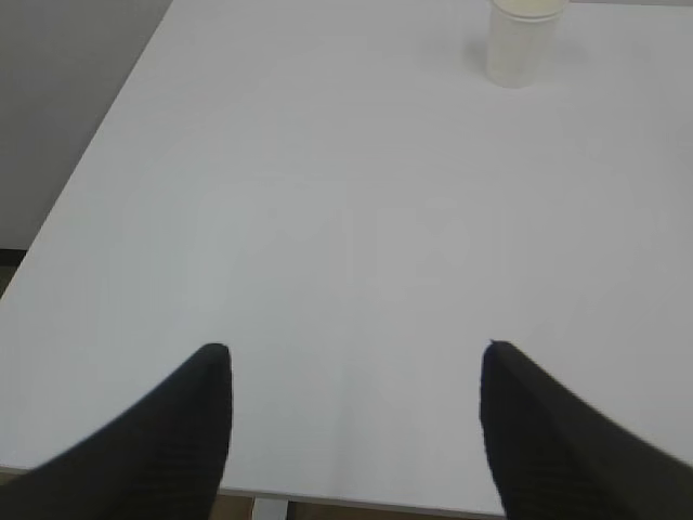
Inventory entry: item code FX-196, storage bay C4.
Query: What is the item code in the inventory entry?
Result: FX-196
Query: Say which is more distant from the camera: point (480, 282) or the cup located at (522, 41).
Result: cup located at (522, 41)
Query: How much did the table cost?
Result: The photo can't tell us that.
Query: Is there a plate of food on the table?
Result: No, there isn't.
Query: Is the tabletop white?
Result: Yes, it's white.
